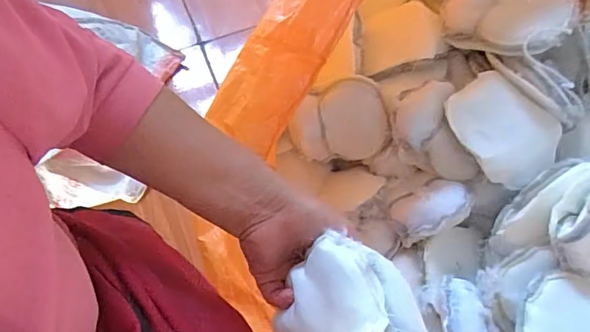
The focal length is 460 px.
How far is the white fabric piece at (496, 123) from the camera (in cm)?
69.3
